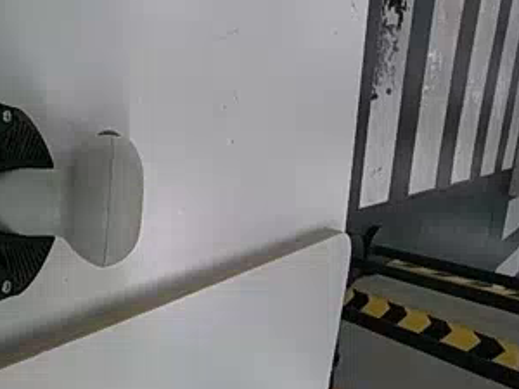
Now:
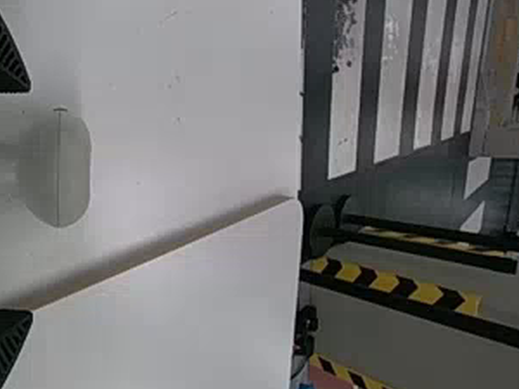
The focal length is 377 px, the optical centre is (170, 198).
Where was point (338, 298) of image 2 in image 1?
[362, 333]
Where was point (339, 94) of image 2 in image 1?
[377, 121]
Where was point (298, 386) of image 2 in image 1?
out of view
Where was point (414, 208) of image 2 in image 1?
[447, 244]
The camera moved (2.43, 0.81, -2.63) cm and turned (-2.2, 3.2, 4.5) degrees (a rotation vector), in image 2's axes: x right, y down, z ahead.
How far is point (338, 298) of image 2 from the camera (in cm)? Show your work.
Same point in image 1: (362, 333)
Lens distortion: small
Without the rotation = (362, 333) rotated by (2.2, -3.2, -4.5) degrees = (343, 300)
Parallax in x = 343 − 338 = 5 px, too small to triangulate
Depth by eye ≈ 214.8 cm
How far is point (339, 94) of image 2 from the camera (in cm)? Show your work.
Same point in image 1: (377, 121)
Lens distortion: small
Without the rotation = (377, 121) rotated by (2.2, -3.2, -4.5) degrees = (345, 93)
Parallax in x = 345 − 339 = 6 px, too small to triangulate
Depth by eye ≈ 219.9 cm
